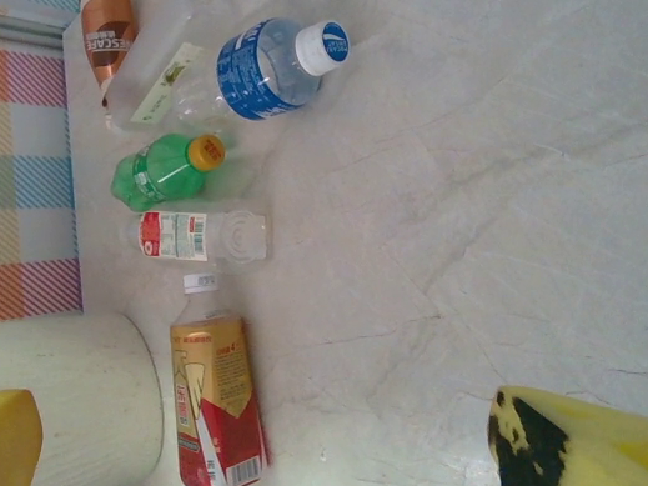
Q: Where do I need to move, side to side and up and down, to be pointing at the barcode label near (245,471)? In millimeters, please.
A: left: 11 millimetres, then down: 286 millimetres
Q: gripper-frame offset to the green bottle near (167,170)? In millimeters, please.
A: left: 82 millimetres, then down: 76 millimetres, then forward: 353 millimetres
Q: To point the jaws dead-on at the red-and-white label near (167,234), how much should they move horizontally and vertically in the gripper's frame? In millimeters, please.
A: left: 79 millimetres, then down: 122 millimetres
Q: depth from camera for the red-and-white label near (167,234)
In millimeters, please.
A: 430 millimetres
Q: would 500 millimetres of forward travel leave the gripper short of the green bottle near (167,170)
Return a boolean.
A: false
